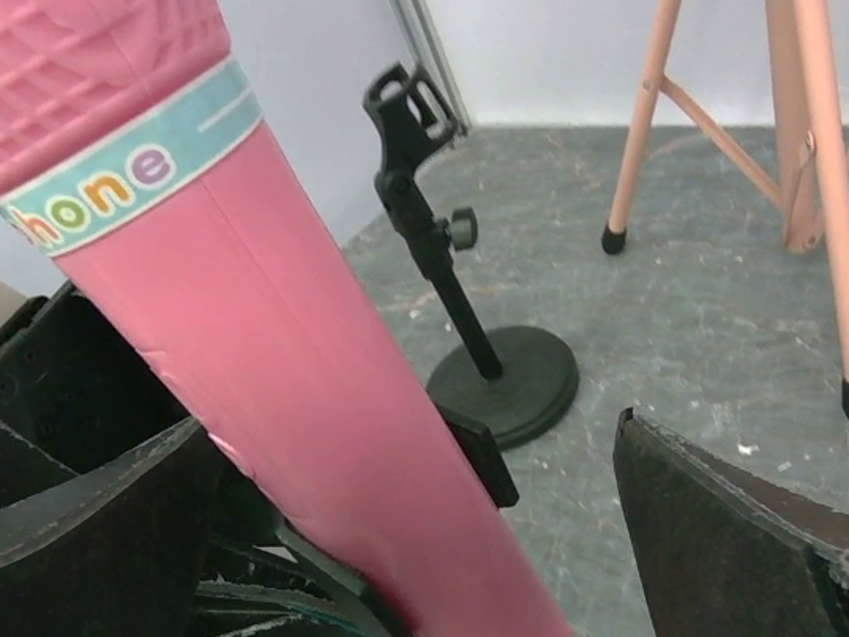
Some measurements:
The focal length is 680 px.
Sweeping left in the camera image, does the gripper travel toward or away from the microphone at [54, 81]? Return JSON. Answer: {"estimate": "toward"}
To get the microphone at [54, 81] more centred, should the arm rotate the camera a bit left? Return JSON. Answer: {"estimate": "yes"}
